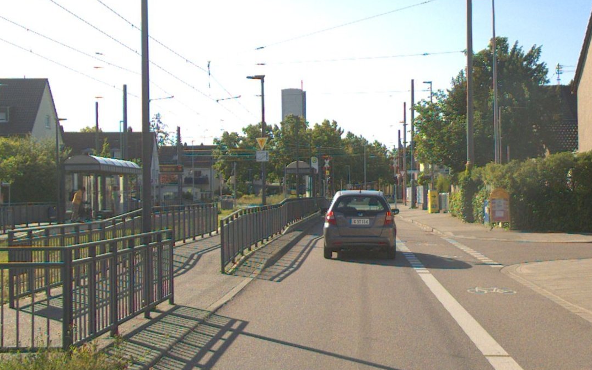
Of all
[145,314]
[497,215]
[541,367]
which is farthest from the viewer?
[497,215]

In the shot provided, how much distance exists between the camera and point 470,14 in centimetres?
3962

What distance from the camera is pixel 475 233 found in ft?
101

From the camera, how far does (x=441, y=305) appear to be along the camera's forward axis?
39.9 feet

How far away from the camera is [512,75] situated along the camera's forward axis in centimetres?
4816

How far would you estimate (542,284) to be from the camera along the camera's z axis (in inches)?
576

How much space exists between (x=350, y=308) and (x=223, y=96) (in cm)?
2978

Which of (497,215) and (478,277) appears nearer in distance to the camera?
(478,277)

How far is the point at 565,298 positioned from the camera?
12.8 metres

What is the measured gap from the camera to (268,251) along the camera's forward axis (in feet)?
68.9

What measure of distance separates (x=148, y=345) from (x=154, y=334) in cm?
54

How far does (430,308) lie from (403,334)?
2.18m

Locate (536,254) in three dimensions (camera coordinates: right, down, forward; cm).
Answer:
(590, 163, 2148)

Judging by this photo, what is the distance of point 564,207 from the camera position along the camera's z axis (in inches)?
1188

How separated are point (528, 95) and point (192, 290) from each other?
114 ft

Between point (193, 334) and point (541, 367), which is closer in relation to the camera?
point (541, 367)

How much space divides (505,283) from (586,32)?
26772 millimetres

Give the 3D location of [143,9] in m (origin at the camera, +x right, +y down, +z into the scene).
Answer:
(-1.92, -2.12, 11.51)

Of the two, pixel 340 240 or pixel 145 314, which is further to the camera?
pixel 340 240

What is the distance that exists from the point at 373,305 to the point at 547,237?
700 inches

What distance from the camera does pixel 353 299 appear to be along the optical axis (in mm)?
12830

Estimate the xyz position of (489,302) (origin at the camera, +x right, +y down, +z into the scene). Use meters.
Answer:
(2.74, 1.59, 12.43)

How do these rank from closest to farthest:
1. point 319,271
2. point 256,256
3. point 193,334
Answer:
point 193,334, point 319,271, point 256,256
